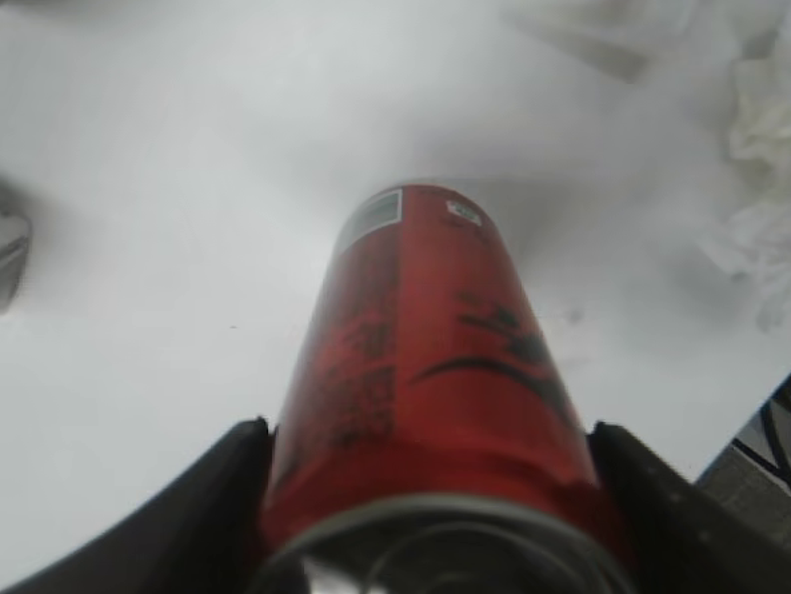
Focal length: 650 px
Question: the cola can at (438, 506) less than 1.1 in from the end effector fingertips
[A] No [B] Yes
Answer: A

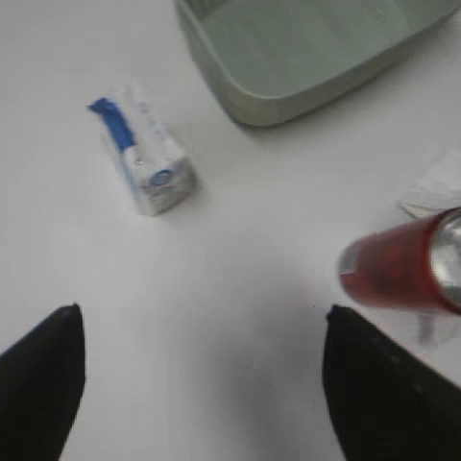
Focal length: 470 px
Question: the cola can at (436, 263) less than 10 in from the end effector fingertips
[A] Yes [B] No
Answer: A

